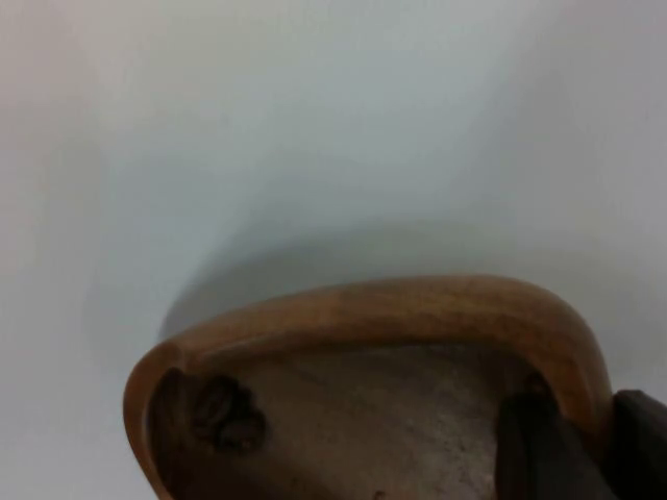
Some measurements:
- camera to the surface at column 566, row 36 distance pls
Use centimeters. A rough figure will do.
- 14 cm
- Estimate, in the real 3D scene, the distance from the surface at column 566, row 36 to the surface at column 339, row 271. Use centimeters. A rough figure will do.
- 7 cm
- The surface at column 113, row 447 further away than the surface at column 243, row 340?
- yes
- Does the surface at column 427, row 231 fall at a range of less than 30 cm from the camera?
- yes
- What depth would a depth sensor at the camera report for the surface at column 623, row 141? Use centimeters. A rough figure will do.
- 14 cm
